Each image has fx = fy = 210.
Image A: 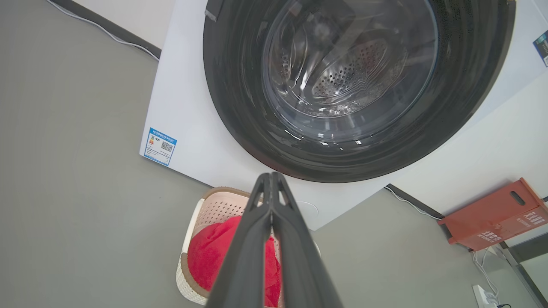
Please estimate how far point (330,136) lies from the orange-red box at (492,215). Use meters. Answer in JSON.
{"estimate_m": 1.224}
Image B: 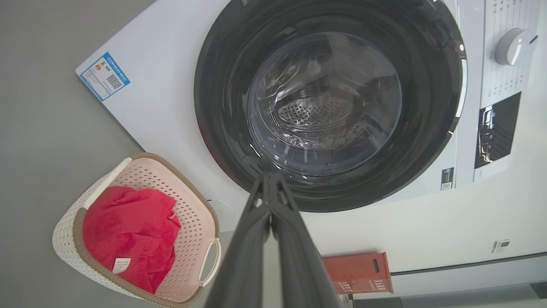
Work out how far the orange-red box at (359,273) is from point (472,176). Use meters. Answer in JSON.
{"estimate_m": 1.111}
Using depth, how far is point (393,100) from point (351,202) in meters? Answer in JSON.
{"estimate_m": 0.241}
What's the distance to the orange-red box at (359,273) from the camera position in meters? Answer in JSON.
{"estimate_m": 1.284}
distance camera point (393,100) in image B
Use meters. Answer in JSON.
{"estimate_m": 0.372}
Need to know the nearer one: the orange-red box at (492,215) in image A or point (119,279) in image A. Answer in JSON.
{"estimate": "point (119,279) in image A"}
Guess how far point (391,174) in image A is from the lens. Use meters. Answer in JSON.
{"estimate_m": 0.504}
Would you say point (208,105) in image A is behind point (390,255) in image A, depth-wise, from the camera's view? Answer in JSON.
{"estimate": false}
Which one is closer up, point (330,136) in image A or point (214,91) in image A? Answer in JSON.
{"estimate": "point (214,91) in image A"}
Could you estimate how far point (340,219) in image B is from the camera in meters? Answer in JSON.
{"estimate_m": 1.218}
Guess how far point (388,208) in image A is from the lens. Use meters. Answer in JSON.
{"estimate_m": 1.064}
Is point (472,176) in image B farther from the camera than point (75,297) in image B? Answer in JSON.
{"estimate": true}
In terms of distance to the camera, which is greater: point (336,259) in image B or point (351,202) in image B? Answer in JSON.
{"estimate": "point (336,259) in image B"}
